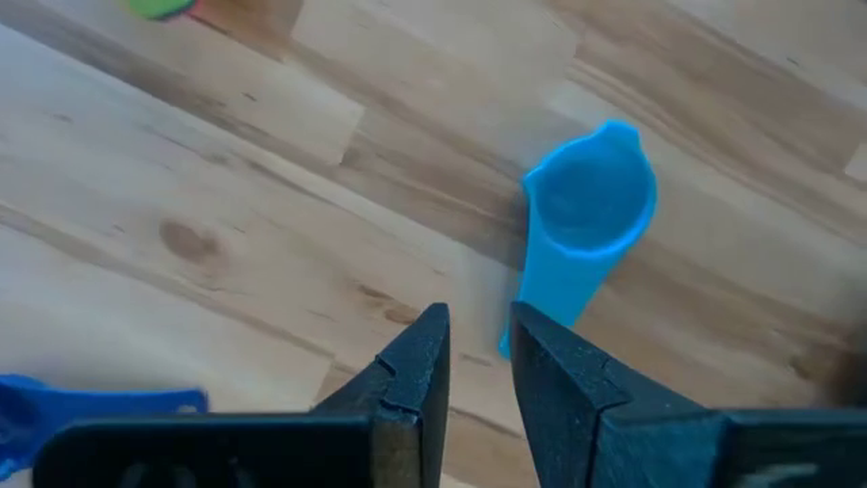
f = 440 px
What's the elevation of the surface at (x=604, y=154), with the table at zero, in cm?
Its height is 3.2 cm.
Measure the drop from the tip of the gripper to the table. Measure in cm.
I'd estimate 14.0 cm.
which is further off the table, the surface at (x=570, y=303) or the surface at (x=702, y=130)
The surface at (x=570, y=303) is higher.
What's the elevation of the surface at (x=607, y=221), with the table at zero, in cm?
Its height is 2.7 cm.
